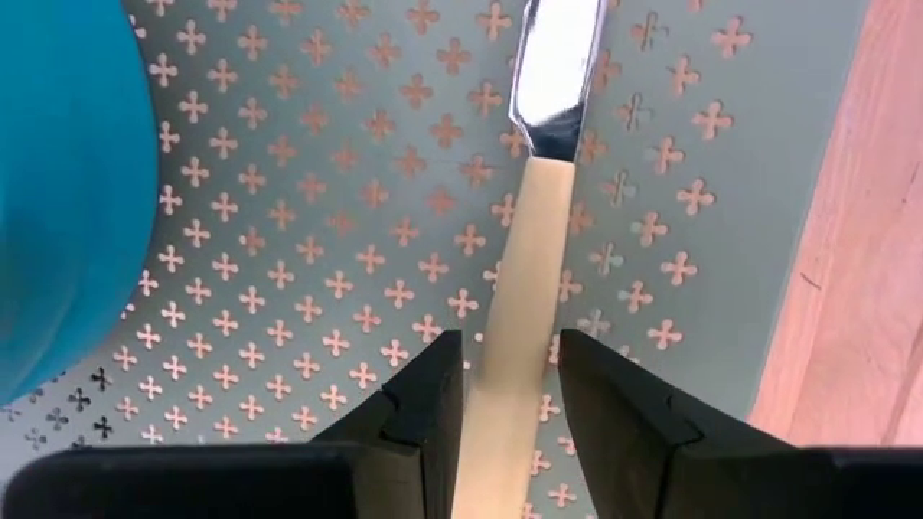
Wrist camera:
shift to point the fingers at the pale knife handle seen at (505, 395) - 0.2 cm to the left, 0.5 cm down.
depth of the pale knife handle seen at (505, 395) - 9.9 cm.
